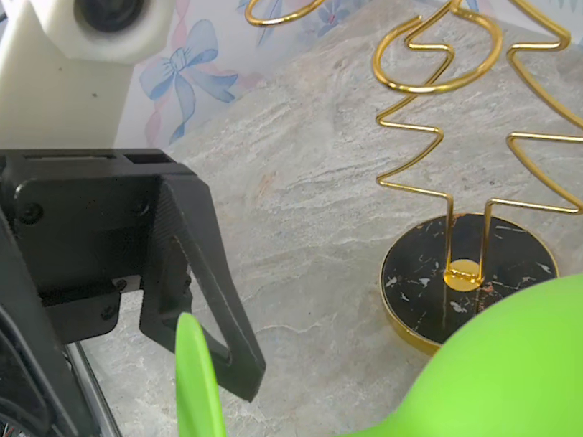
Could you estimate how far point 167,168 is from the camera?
0.188 metres

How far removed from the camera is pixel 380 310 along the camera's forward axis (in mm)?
498

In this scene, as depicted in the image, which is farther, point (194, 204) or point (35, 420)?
point (194, 204)

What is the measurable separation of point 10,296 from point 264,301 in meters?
0.427

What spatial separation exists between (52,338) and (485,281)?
17.04 inches

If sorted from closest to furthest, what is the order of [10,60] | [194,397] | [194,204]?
[194,397] < [10,60] < [194,204]

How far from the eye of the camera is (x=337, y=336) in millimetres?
488

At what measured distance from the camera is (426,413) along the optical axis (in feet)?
0.387

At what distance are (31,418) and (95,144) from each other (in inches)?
4.03

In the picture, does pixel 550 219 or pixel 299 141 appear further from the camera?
pixel 299 141

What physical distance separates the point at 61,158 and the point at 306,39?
0.812 metres

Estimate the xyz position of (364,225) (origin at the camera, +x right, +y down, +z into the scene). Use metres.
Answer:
(0.080, 0.012, 0.578)

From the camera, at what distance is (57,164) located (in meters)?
0.164

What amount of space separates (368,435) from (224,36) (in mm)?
783

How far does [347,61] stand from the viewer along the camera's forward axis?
2.655ft

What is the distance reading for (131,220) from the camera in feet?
0.596

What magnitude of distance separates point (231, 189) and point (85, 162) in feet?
1.647

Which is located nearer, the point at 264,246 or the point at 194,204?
the point at 194,204

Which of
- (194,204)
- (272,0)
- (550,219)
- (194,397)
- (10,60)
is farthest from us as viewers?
(272,0)

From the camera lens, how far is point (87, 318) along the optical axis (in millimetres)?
184

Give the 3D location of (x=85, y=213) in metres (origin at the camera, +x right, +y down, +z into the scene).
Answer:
(-0.074, -0.001, 0.167)

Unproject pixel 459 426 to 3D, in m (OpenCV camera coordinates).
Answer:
(0.039, 0.046, 0.113)

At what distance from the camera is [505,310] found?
13.4cm
